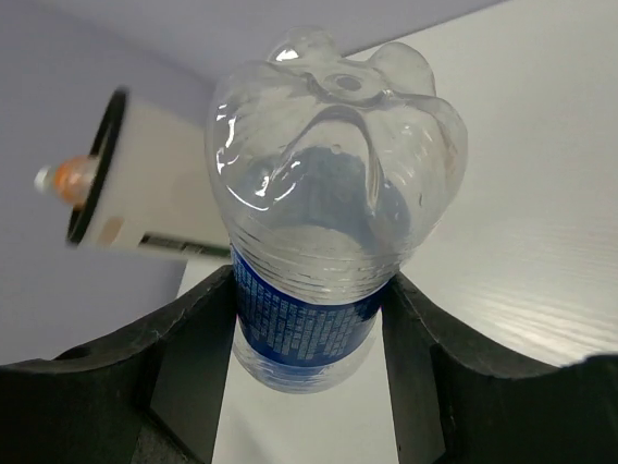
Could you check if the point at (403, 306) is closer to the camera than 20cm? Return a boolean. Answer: True
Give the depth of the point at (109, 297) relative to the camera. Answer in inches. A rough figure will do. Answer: Roughly 35in.
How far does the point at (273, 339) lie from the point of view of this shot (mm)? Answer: Roughly 119mm.
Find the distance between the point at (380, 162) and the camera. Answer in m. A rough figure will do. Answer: Roughly 0.10m.
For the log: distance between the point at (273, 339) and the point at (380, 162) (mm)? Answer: Roughly 56mm.
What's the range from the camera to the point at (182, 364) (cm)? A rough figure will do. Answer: Roughly 9cm.
